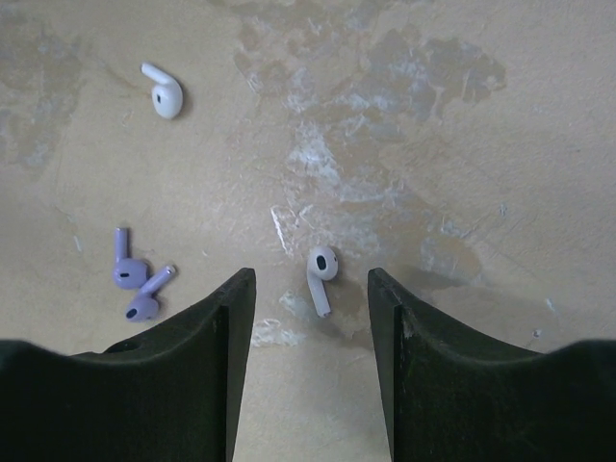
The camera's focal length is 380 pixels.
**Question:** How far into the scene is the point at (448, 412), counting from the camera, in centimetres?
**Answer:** 6.3 cm.

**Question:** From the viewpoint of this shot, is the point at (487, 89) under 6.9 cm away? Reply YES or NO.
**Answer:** NO.

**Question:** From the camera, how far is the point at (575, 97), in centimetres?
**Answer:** 15.8 cm.

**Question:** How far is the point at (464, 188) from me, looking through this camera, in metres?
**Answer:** 0.166 m.

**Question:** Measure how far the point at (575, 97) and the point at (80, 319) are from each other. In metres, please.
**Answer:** 0.264 m.

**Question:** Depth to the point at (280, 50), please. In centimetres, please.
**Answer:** 18.3 cm.

